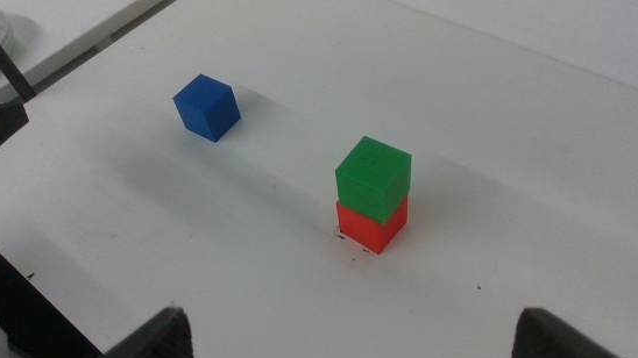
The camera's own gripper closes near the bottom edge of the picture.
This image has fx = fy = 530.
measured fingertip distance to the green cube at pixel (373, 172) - 34.2 centimetres.
